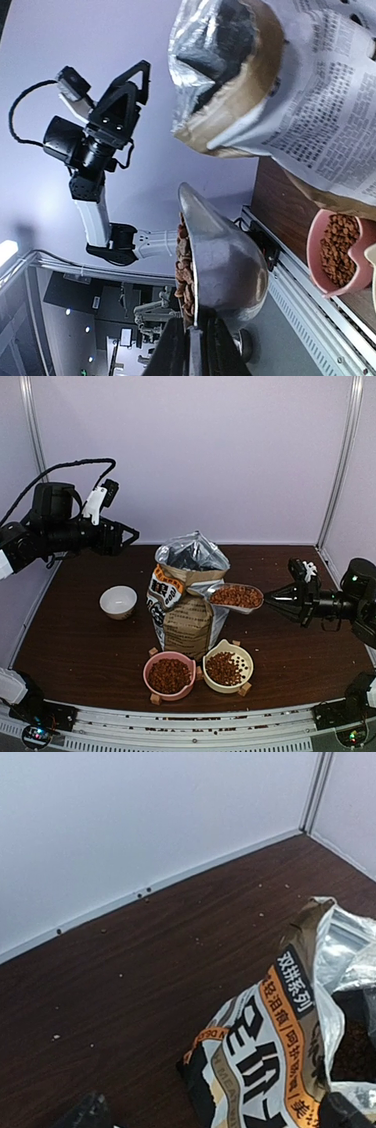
Input: Is the bag at [305, 1037] on the gripper's line, within 0.03 m? Format: JSON
Output: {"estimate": false}
Input: What is the remaining forward travel for the fingers to reach the bag at [305, 1037], in meters? Format: JSON
Output: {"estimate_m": 0.087}
